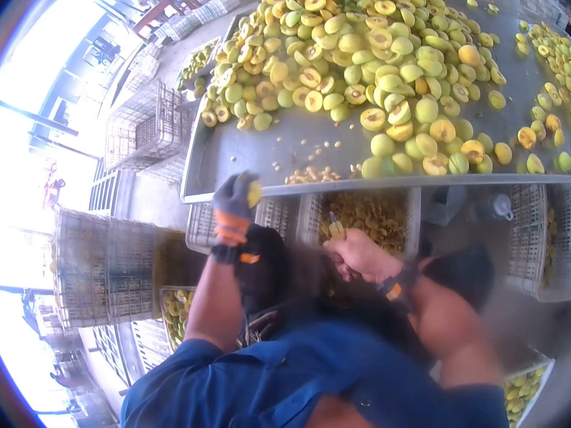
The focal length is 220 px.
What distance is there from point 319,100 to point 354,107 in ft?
0.329

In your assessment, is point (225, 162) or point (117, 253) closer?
point (225, 162)

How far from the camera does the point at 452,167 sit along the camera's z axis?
1.225 feet

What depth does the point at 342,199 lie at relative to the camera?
0.840 m

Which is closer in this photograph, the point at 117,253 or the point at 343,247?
the point at 343,247

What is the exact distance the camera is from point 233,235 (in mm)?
393

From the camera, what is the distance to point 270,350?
237mm

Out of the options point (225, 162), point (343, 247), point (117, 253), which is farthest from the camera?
point (117, 253)

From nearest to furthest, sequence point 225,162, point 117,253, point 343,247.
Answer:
point 343,247 < point 225,162 < point 117,253

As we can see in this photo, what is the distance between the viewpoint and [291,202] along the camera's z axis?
100.5 centimetres

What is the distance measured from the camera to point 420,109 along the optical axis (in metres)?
0.385

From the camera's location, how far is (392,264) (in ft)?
1.077

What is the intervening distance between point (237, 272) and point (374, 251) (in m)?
0.258

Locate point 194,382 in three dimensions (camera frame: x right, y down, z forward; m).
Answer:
(-0.103, 0.180, 0.170)

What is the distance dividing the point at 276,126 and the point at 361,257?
0.450 m

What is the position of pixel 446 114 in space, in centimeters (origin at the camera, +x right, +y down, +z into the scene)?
(39.4, -25.0, 39.8)

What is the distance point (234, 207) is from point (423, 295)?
13.95 inches

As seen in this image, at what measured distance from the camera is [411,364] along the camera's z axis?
193 millimetres

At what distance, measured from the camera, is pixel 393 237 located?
0.730 meters

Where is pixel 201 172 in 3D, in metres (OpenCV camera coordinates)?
(-0.284, -0.140, 0.700)

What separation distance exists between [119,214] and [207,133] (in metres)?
1.625

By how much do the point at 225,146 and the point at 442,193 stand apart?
0.780 m
